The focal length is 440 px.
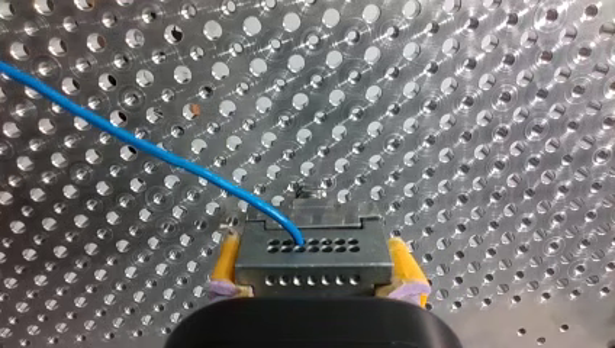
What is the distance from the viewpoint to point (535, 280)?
0.951ft

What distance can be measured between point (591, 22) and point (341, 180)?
0.152 meters

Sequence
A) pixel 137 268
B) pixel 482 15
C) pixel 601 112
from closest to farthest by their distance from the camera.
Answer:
pixel 482 15 < pixel 601 112 < pixel 137 268

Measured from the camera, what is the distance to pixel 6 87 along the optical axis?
232mm

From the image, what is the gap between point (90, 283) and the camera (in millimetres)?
286

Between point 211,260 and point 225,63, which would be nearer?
point 225,63

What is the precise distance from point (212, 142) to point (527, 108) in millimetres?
175

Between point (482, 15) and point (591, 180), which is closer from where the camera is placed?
point (482, 15)

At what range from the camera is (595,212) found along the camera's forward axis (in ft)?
0.881

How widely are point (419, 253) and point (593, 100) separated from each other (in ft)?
0.424

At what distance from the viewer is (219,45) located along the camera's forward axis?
0.225 m

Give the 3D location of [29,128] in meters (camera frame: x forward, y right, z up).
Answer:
(0.241, -0.154, 0.032)

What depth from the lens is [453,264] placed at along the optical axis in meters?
0.283

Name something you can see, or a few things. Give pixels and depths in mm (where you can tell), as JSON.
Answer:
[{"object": "grey connector", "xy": [305, 266], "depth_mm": 133}, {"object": "blue cable", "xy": [144, 145]}]

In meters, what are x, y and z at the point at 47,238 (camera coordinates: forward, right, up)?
(0.272, -0.162, -0.032)

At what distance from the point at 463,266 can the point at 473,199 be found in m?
0.048

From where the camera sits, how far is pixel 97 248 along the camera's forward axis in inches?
10.87

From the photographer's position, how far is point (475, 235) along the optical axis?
10.83 inches
